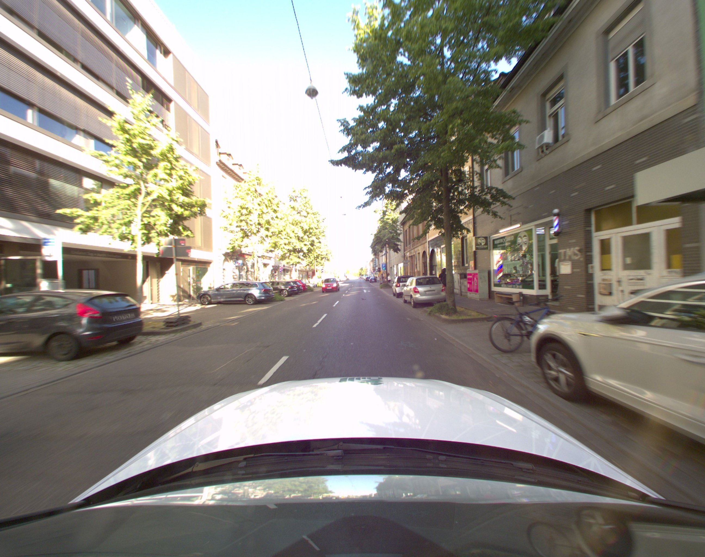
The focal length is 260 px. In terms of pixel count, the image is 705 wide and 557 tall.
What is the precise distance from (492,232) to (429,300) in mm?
4662

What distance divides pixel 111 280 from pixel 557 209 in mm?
25241

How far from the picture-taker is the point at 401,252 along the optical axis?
4101 cm

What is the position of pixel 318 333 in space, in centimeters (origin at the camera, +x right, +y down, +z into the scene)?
(-106, 151, 712)

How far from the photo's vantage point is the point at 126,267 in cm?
1804

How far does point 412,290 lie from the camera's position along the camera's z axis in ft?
42.0

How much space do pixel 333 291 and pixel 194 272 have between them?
1274 cm

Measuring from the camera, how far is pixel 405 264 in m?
32.9

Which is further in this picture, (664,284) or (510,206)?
(510,206)

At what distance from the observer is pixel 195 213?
9767 mm

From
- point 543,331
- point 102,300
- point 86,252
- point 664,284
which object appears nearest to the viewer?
point 664,284

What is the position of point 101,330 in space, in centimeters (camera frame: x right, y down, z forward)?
(-563, 117, 580)

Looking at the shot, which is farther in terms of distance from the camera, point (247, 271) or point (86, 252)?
point (247, 271)

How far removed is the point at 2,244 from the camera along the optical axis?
961cm

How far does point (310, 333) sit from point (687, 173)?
7766 mm

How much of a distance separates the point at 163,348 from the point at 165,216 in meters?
4.64

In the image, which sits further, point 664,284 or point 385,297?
point 385,297

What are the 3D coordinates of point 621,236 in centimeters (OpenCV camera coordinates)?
(725, -110, 724)

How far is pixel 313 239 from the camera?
93.5 feet

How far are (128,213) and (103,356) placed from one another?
6016 millimetres

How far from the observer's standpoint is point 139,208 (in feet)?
30.7

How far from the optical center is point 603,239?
7718mm

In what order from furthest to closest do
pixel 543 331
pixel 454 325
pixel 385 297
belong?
pixel 385 297 → pixel 454 325 → pixel 543 331
